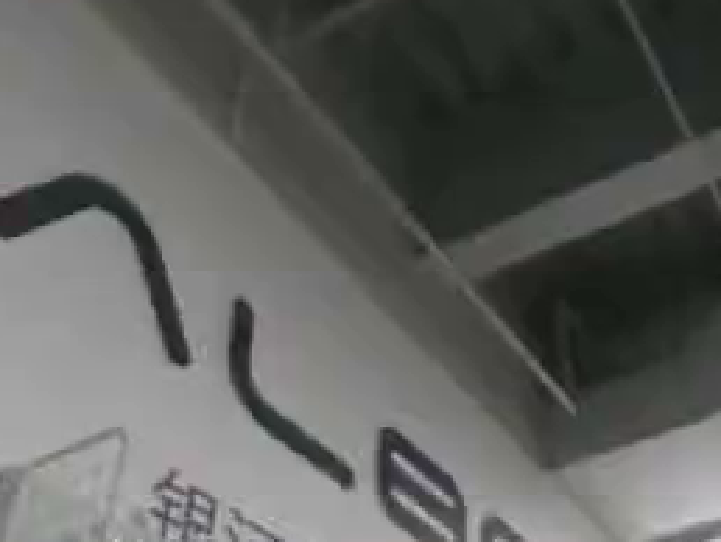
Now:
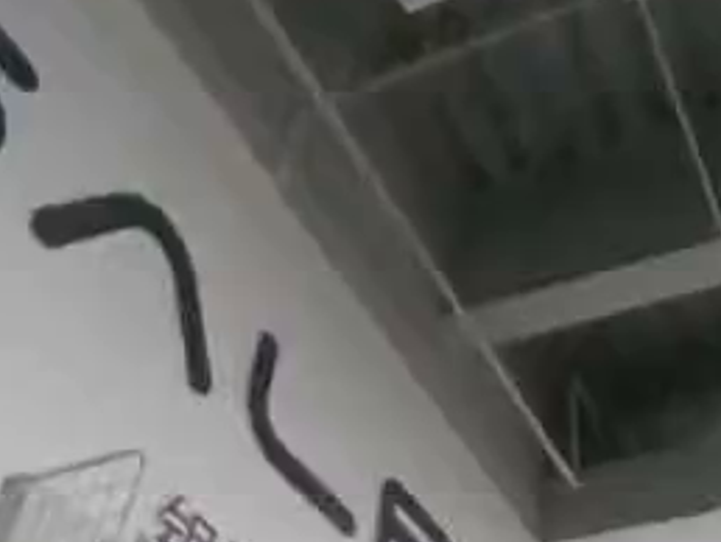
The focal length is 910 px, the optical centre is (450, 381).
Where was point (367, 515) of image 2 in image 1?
[366, 466]
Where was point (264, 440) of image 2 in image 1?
[252, 404]
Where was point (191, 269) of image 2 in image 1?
[154, 243]
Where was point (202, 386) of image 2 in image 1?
[181, 360]
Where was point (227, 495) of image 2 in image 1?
[221, 463]
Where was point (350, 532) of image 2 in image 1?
[350, 484]
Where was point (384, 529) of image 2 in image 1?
[385, 477]
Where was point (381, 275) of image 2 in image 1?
[350, 224]
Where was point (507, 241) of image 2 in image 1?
[474, 174]
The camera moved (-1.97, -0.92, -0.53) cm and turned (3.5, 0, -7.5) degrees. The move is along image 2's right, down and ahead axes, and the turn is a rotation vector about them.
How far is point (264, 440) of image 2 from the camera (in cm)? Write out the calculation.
Match in image 1: (252, 404)
Lens distortion: small
Without the rotation = (252, 404) rotated by (-3.5, 0, 7.5) degrees = (247, 433)
Shift in x = 247 − 264 = -17 px
Pixels from centre = 247 − 450 = -203 px
Depth = (focal length × move right − pixels from centre × move ahead) / shift = (910 × (-1.97) − (-203) × (-0.53)) / (-17) = (-1792.7 − 107.59) / (-17) = -1900.29 / (-17) = 111.8 cm
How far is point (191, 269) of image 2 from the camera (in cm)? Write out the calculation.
Match in image 1: (154, 243)
Lens distortion: small
Without the rotation = (154, 243) rotated by (-3.5, 0, 7.5) degrees = (173, 262)
Shift in x = 173 − 191 = -18 px
Pixels from centre = 173 − 450 = -277 px
Depth = (focal length × move right − pixels from centre × move ahead) / shift = (910 × (-1.97) − (-277) × (-0.53)) / (-18) = (-1792.7 − 146.81) / (-18) = -1939.51 / (-18) = 107.8 cm
